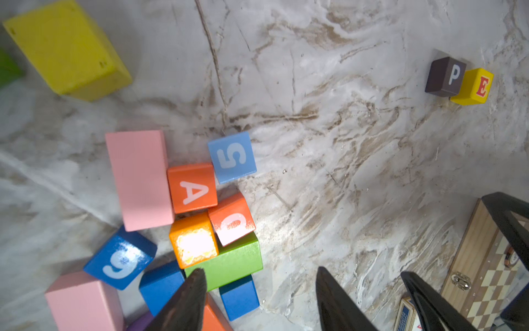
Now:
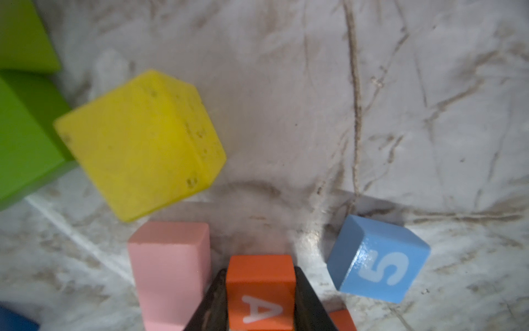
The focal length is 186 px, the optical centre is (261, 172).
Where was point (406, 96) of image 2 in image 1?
[238, 44]
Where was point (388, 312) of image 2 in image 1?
[267, 190]
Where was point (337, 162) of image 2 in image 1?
[209, 84]
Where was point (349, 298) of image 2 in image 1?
[239, 183]
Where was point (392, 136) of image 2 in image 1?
[236, 68]
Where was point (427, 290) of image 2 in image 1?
[285, 170]
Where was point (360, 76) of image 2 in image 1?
[209, 31]
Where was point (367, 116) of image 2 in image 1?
[219, 55]
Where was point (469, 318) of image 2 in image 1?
[314, 186]
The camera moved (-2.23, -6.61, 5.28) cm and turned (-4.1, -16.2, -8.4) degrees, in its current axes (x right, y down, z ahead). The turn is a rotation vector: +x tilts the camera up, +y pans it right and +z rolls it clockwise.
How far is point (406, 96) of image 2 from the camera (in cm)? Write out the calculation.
Same point in image 1: (238, 44)
Lens distortion: small, but non-square pixels can throw off triangulation
Depth ≈ 7.1 cm
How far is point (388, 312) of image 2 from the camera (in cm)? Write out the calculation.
Same point in image 1: (267, 190)
Lens distortion: small, but non-square pixels can throw off triangulation
Depth ≈ 10.5 cm
